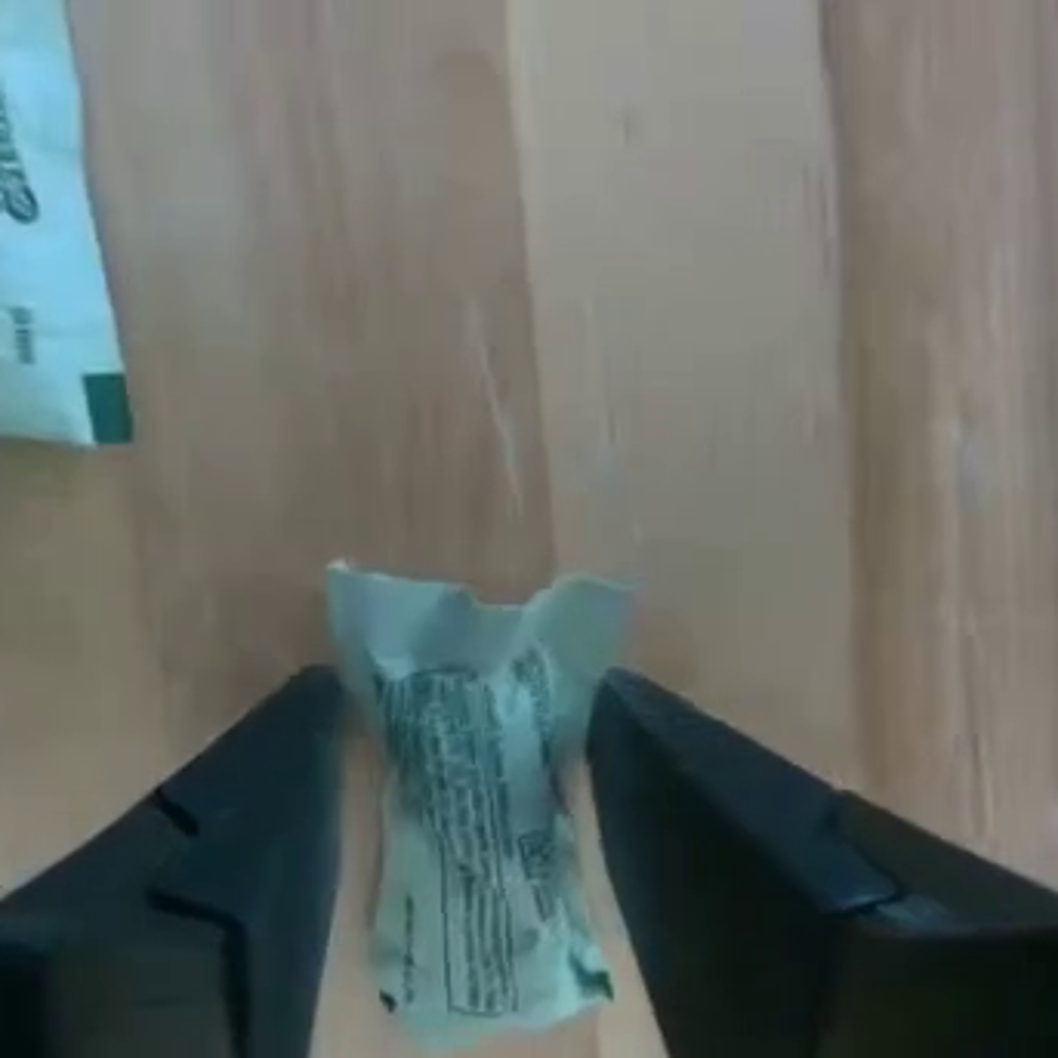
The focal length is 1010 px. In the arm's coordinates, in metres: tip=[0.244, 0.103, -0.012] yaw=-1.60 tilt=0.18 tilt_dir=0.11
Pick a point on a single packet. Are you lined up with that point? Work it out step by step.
Single packet: pixel (473, 806)
Where the gripper would land: (490, 723)
Offset right in the picture: about -0.002 m
Offset up in the picture: about -0.009 m
Picture right, in the arm's axes = (cos(yaw), sin(yaw)) = (cos(-1.60), sin(-1.60)) = (-0.029, -1.000)
Picture up, in the arm's axes = (-sin(yaw), cos(yaw)) = (1.000, -0.029)
Move = offset right * picture right + offset up * picture up = -0.002 * (-0.029, -1.000) + (-0.009) * (1.000, -0.029) = (-0.009, 0.002) m
Goal = tip + move = (0.244, 0.103) + (-0.009, 0.002) = (0.235, 0.105) m
Length of the move = sqrt((-0.009)^2 + 0.002^2) = 0.009 m
Lined up (within 0.02 m)? 0.009 < 0.02, so yes
